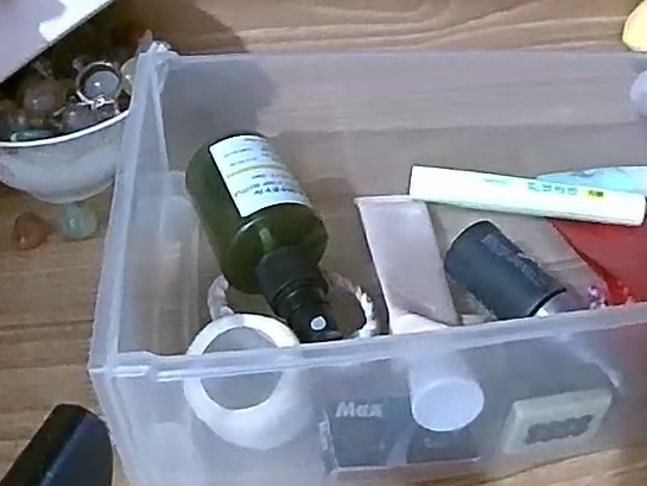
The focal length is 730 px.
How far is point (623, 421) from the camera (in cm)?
22.6
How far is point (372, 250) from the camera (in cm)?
31.1
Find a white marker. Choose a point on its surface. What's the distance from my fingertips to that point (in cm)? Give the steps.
Where the fingertips would meet: pixel (390, 402), depth ~ 13.1 cm
White marker: pixel (441, 187), depth ~ 32.4 cm
Forward = object depth - fingertip depth = 32.4 - 13.1 = 19.3 cm
Right of the fingertips ~ 2.2 cm
Down from the fingertips ~ -4.6 cm
Total distance = sqrt(forward**2 + right**2 + down**2) = sqrt(19.3**2 + 2.2**2 + (-4.6)**2) = 20.0 cm
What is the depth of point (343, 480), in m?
0.213
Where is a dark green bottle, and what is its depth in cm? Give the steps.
Location: (262, 229)
Edge pixels: (220, 265), (320, 219)
Span in the image = sqrt((320 - 220)**2 + (265 - 219)**2) = 110 px
Actual span ~ 3.9 cm
Depth = focal length * actual span / span in the image = 730 * 3.9 / 110 = 25.9 cm
